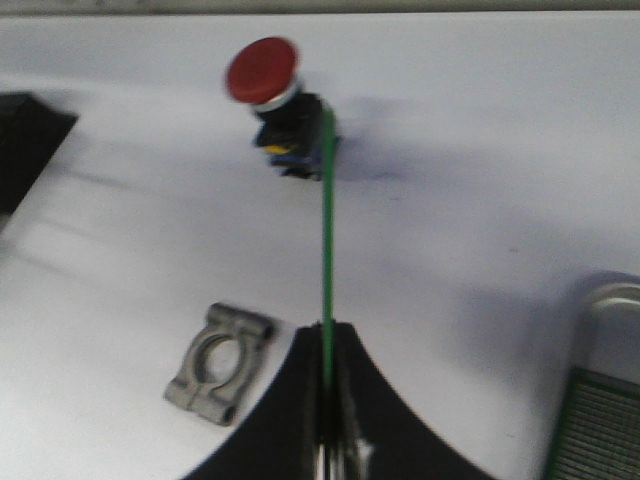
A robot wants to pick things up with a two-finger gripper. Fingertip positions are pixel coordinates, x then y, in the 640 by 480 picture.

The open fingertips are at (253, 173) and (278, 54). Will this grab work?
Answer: Yes

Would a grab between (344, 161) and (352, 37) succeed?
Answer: No

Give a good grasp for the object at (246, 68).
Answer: [[237, 122], [332, 107]]

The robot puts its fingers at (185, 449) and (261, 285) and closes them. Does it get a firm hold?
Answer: Yes

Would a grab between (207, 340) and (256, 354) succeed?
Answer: No

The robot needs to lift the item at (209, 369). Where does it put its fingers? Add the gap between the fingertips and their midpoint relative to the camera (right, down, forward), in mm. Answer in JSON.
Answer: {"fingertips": [[180, 343], [273, 383]], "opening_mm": 62, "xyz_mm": [-48, 69, 254]}

